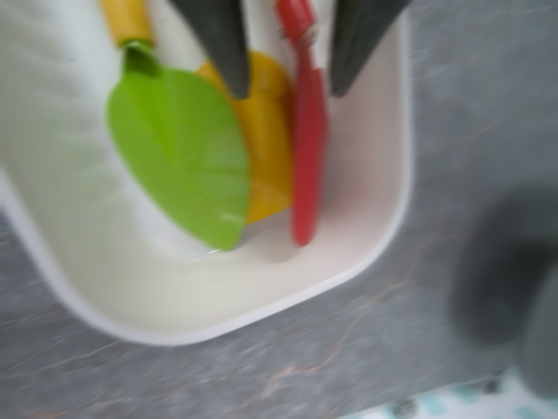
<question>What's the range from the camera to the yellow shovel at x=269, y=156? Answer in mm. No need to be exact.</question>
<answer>141 mm</answer>
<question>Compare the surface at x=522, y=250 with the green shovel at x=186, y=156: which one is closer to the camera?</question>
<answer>the green shovel at x=186, y=156</answer>
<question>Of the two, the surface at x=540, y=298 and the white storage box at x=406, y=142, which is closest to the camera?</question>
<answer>the white storage box at x=406, y=142</answer>
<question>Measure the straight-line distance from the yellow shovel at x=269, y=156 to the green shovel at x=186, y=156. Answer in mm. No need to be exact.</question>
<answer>45 mm</answer>
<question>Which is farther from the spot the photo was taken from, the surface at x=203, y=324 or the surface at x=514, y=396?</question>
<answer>the surface at x=514, y=396</answer>
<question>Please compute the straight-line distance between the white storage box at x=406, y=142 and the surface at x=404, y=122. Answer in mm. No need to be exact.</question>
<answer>9 mm</answer>
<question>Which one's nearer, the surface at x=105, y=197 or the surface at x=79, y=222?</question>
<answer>the surface at x=79, y=222</answer>
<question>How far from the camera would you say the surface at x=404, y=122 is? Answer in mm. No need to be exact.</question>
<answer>107 mm</answer>
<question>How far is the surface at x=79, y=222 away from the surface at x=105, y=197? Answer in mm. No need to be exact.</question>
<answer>26 mm</answer>
